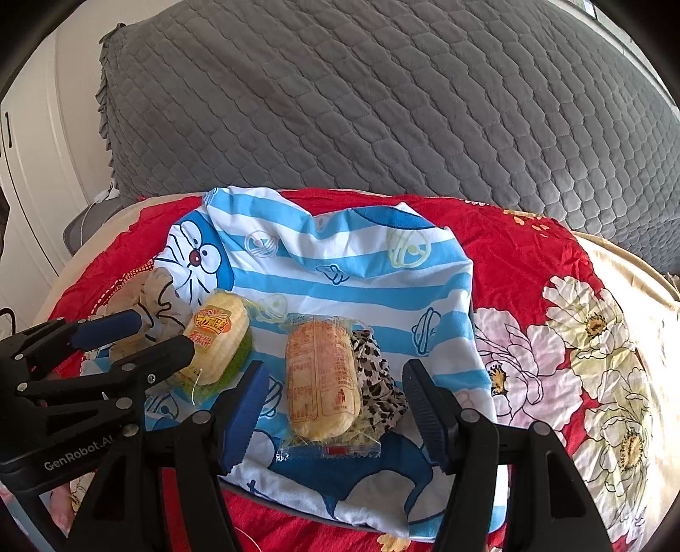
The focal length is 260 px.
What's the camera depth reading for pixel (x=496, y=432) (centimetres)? 6.1
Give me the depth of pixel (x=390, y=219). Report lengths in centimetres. 20.2
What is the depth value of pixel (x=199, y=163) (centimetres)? 45.6
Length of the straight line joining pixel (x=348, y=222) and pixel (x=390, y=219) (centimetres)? 4.2
